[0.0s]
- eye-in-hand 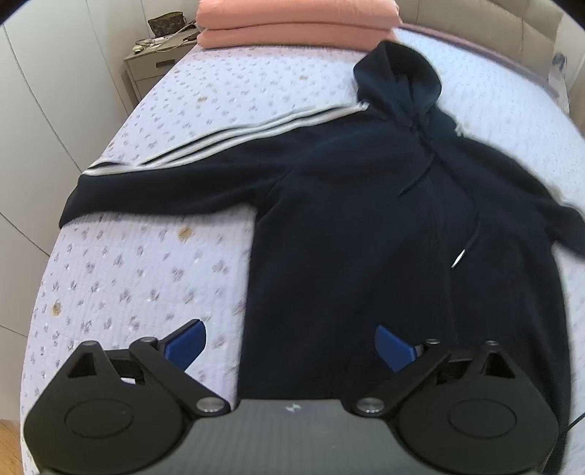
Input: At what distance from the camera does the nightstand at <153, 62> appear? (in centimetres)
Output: I'd estimate 100.9 cm.
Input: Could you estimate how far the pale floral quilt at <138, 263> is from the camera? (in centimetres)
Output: 29.2 cm or so.
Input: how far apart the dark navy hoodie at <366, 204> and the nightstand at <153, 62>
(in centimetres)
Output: Around 144.9 cm, point to point.
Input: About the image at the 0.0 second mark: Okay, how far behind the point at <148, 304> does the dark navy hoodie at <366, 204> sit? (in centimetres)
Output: Close to 6.6 cm.
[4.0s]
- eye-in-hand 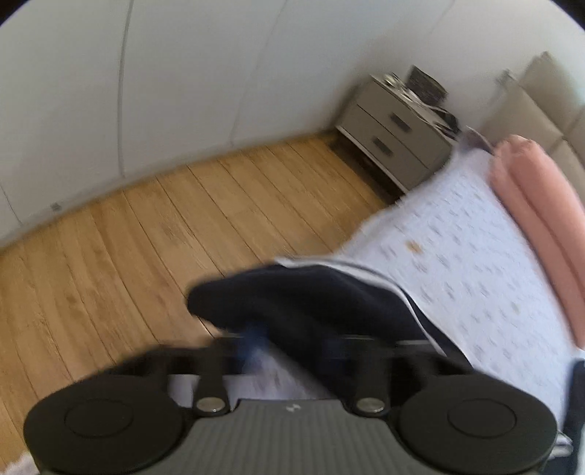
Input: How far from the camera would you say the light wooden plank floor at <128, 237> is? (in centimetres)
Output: Looks like 67.5 cm.
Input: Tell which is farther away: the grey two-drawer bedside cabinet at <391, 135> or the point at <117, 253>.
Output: I think the grey two-drawer bedside cabinet at <391, 135>.
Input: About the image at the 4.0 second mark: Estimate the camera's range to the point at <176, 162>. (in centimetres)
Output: About 84.2 cm from the camera.
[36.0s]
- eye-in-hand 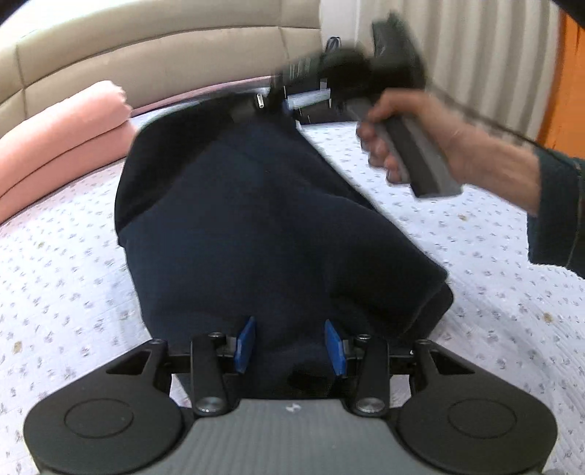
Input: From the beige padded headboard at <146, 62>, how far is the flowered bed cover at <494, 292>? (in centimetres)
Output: approx 135.0 cm
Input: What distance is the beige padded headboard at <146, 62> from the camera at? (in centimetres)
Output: Maybe 81.6 cm.
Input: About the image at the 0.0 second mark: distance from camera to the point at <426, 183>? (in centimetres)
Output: Depth: 34.9 cm.
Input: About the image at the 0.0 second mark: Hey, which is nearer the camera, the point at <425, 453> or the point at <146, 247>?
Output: The point at <425, 453>, I think.
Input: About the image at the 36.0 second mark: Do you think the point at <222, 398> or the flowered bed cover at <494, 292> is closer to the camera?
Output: That would be the point at <222, 398>.
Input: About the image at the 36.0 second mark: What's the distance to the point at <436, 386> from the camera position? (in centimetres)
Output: Maybe 6.0 cm.
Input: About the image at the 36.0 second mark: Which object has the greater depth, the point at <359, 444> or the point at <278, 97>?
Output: The point at <278, 97> is deeper.
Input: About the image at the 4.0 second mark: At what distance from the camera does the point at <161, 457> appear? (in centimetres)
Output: Roughly 3.8 cm from the viewpoint.
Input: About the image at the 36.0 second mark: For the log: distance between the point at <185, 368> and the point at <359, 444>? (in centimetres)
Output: Approximately 7.0 cm.
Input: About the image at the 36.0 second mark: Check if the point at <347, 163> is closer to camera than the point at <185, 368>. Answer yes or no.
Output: no
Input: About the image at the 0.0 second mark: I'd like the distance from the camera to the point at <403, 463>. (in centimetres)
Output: Close to 3.8 cm.
